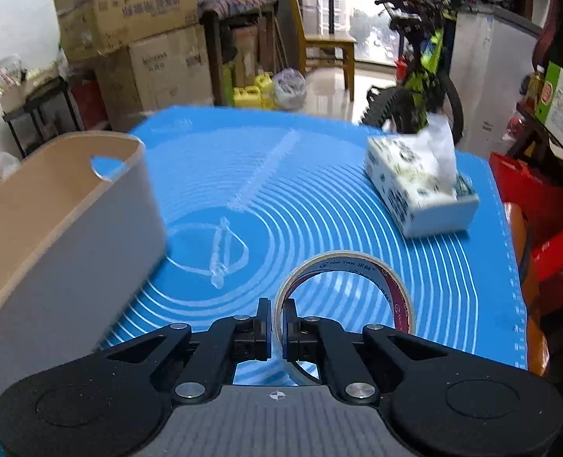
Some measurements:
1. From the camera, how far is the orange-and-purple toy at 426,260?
no orange-and-purple toy in view
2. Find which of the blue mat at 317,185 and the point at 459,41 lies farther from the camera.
the point at 459,41
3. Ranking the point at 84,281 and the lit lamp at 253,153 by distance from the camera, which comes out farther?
not in view
